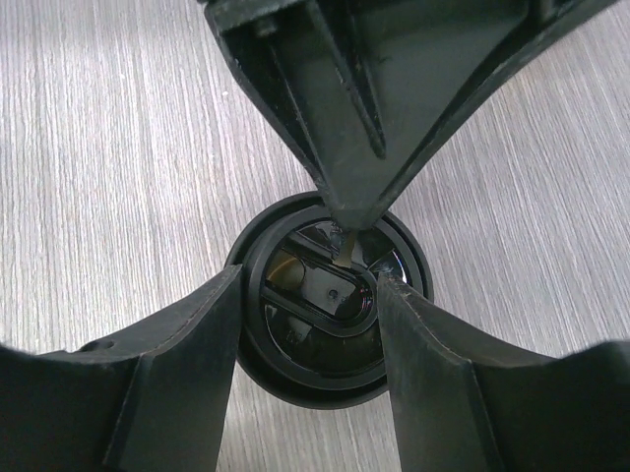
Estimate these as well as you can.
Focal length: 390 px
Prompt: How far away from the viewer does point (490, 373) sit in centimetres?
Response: 5.4

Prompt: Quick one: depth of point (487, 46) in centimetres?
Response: 8.0

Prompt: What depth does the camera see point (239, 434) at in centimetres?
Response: 22.8

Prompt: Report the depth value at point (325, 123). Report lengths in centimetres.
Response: 10.5

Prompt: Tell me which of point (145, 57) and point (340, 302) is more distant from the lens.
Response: point (145, 57)

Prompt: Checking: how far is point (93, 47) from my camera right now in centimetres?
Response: 27.2

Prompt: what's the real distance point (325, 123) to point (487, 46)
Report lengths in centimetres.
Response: 4.3

